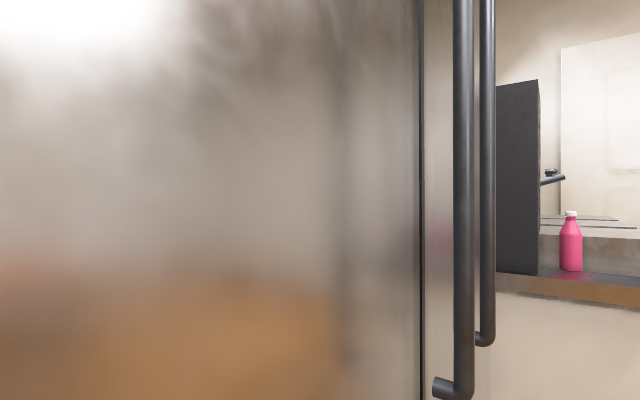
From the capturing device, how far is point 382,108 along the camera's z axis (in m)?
0.411

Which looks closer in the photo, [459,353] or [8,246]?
[8,246]

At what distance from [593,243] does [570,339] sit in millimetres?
356

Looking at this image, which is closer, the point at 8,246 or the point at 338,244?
the point at 8,246

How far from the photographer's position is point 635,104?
2338mm

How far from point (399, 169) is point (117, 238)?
14.42 inches

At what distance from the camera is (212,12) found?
0.205 m

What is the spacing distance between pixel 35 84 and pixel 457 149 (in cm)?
37.7

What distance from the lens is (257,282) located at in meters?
0.237

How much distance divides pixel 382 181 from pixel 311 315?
0.192 m

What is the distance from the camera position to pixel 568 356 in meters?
1.145

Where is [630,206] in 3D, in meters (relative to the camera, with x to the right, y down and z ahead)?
(2.197, 0.046, 2.363)

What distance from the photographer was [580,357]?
1.126m

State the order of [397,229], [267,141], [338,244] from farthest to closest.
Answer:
[397,229]
[338,244]
[267,141]

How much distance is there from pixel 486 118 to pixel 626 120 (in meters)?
2.678

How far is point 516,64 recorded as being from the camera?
2803 mm

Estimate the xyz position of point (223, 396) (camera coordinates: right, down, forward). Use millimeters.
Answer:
(-61, 125, 212)

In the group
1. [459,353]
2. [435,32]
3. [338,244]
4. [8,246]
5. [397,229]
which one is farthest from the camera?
[435,32]

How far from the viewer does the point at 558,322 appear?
1.159 m

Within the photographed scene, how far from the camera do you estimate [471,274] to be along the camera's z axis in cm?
38.9

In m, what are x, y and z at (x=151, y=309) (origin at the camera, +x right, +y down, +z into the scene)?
(-0.088, 0.057, 0.174)

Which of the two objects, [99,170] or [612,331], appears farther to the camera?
[612,331]

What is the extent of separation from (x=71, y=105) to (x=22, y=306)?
8.4cm
